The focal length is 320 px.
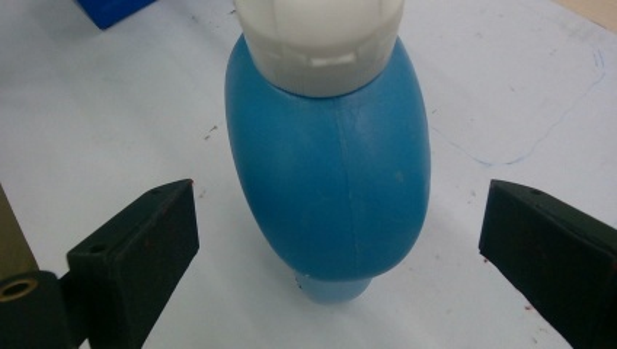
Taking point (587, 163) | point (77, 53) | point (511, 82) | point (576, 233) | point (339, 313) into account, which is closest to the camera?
point (576, 233)

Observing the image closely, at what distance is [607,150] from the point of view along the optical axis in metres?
0.245

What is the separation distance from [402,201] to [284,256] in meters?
0.032

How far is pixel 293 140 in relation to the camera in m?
0.068

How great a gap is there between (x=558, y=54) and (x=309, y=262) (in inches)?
13.21

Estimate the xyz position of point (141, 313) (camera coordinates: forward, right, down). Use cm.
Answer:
(6.5, -3.4, 2.9)

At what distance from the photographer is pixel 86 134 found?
0.902ft

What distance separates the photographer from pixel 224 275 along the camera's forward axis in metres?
0.220

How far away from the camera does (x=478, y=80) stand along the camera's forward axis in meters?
0.279

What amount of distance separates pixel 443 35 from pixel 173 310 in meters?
0.328

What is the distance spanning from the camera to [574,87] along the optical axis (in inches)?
10.65

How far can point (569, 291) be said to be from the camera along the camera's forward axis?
0.220 feet

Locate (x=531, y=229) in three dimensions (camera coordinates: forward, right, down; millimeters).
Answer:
(75, 54, 13)

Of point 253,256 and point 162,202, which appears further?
point 253,256

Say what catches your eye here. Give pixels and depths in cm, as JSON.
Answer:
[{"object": "blue bottle", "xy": [331, 181], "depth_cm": 6.8}]

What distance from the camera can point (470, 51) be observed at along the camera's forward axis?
294 millimetres

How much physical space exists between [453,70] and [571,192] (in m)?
0.136

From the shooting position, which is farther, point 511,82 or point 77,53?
point 77,53
